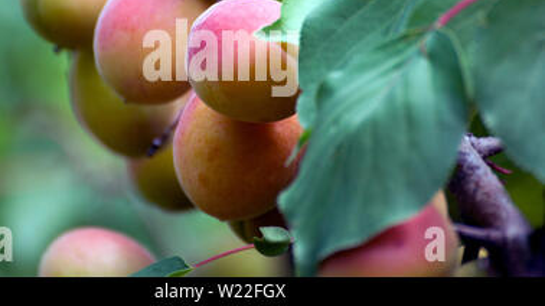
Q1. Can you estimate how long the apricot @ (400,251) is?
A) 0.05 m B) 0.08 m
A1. A)

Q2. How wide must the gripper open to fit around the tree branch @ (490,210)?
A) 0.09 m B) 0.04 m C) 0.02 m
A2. C)

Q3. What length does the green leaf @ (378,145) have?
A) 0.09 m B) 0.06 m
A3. A)

